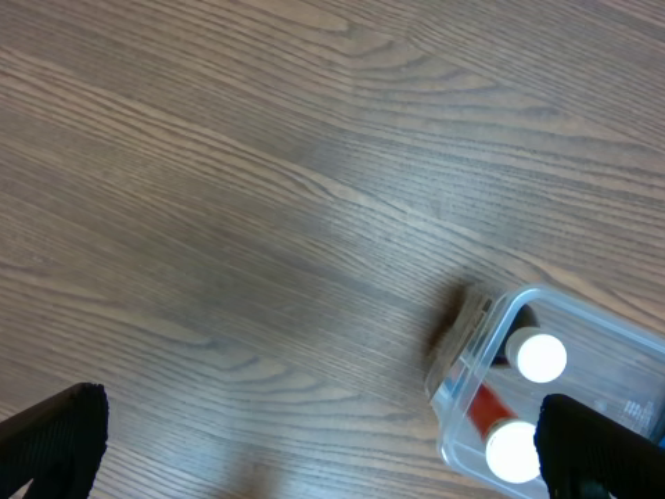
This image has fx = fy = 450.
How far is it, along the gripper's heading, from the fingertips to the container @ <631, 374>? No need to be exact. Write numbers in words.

twenty-three centimetres

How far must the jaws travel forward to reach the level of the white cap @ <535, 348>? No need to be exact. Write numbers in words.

fourteen centimetres

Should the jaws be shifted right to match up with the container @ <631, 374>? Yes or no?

yes

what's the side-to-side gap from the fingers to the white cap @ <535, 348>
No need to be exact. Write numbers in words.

right thirteen centimetres

